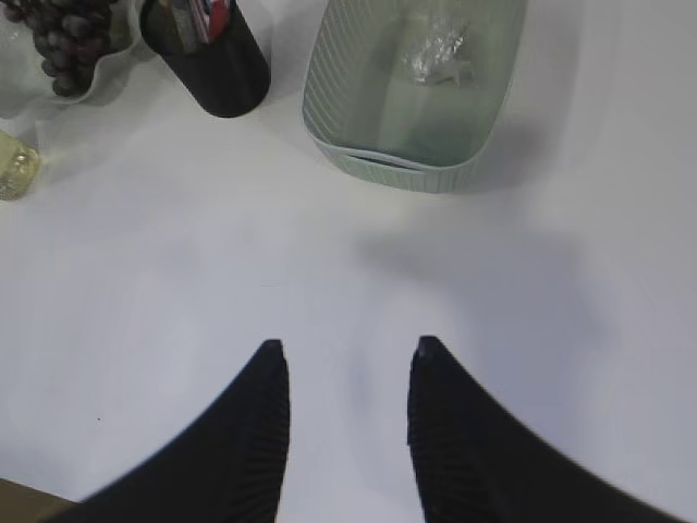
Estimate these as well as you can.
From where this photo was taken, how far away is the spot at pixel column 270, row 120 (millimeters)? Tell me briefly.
Looking through the camera, the spot at pixel column 270, row 120 is about 517mm away.
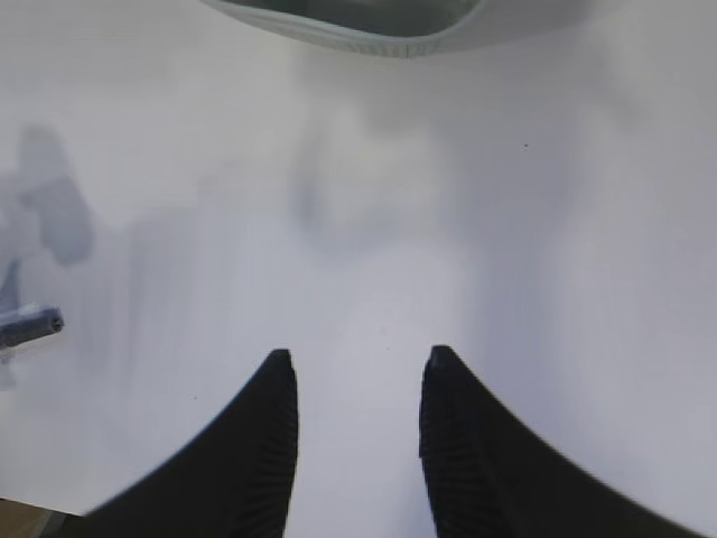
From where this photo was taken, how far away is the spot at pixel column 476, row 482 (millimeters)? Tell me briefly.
Looking through the camera, the spot at pixel column 476, row 482 is about 75mm away.
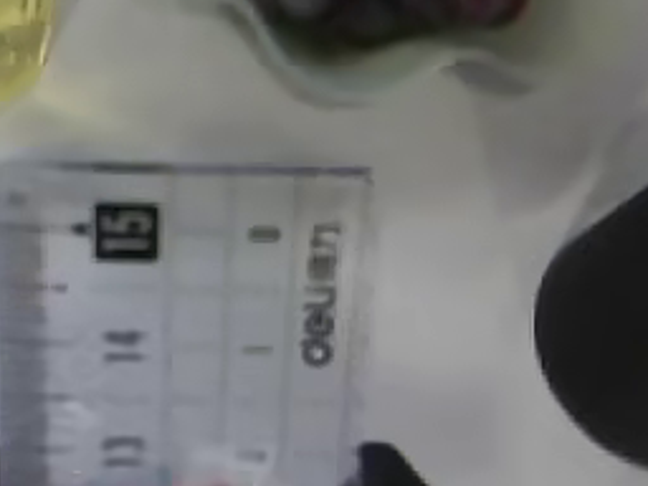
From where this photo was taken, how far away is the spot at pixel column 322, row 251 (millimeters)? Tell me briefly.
Looking through the camera, the spot at pixel column 322, row 251 is about 102mm away.
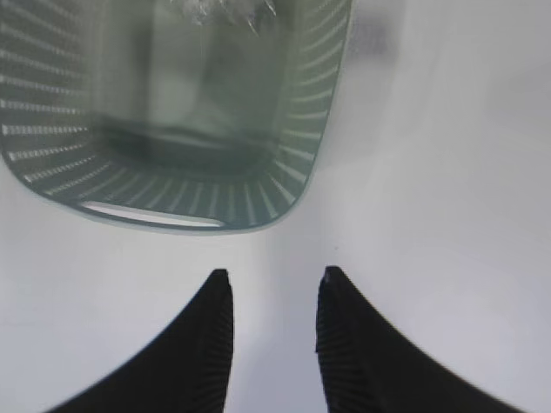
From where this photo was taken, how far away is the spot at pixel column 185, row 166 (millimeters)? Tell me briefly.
Looking through the camera, the spot at pixel column 185, row 166 is about 289mm away.
